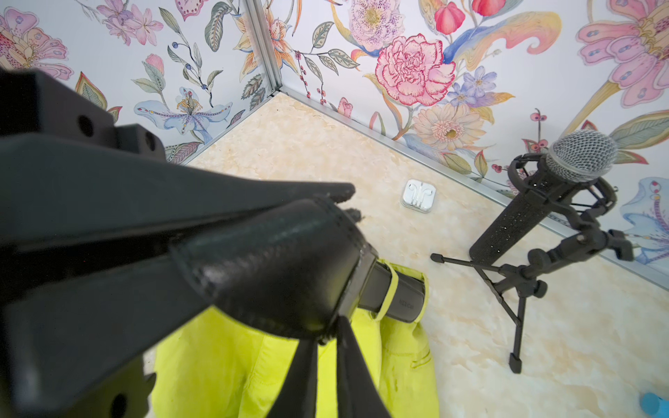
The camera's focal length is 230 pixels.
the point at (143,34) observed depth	19.1 inches
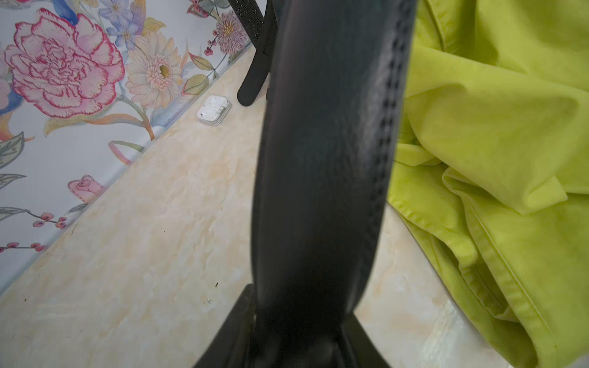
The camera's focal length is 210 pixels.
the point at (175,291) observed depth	11.1 inches
